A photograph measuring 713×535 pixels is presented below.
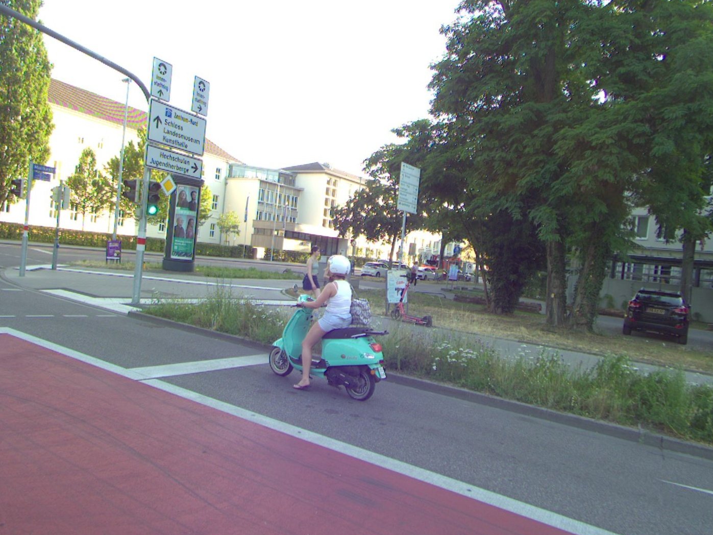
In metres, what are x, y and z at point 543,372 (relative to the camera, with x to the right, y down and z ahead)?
(2.65, 1.45, 7.41)

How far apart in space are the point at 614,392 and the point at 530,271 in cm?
1383

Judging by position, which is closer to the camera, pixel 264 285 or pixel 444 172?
pixel 444 172

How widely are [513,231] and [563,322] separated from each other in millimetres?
4689

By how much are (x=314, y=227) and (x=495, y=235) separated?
4715 cm

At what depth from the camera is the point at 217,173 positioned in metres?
73.7

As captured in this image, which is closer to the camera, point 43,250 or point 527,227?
point 527,227

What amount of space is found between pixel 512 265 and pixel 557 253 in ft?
13.6

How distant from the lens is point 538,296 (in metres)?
35.9

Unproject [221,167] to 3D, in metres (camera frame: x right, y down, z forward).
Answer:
(-20.32, -14.35, 74.08)

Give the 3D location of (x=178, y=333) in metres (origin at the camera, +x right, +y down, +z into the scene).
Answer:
(-3.41, 1.21, 9.42)

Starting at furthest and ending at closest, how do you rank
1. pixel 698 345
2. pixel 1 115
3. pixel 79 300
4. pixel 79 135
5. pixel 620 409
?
1. pixel 79 135
2. pixel 1 115
3. pixel 698 345
4. pixel 79 300
5. pixel 620 409

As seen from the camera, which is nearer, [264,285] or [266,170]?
[264,285]

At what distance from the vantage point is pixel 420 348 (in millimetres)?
8045

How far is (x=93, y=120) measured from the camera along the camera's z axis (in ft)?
179

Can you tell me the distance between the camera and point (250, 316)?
31.5 feet

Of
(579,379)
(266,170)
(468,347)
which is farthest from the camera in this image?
(266,170)

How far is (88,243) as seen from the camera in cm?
4002

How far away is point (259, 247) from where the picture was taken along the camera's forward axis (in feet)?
217

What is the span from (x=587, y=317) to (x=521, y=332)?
3409 millimetres

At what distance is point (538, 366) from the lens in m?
8.00

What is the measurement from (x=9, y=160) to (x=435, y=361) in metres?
41.2

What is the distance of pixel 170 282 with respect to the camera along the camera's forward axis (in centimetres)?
1891
